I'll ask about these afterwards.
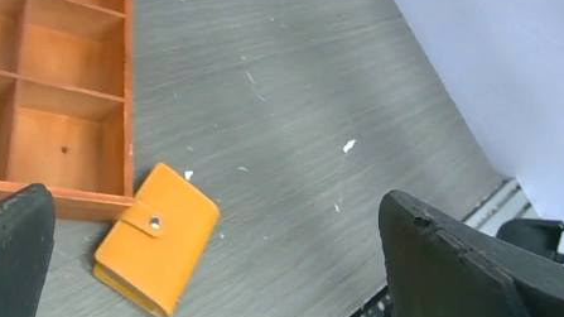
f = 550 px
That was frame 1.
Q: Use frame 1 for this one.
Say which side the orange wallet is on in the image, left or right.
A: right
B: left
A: B
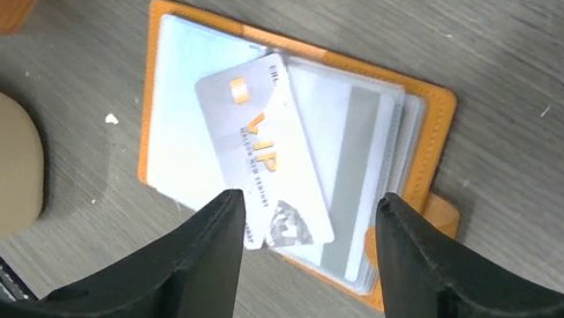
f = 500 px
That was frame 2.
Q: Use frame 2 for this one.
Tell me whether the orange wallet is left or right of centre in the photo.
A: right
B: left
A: A
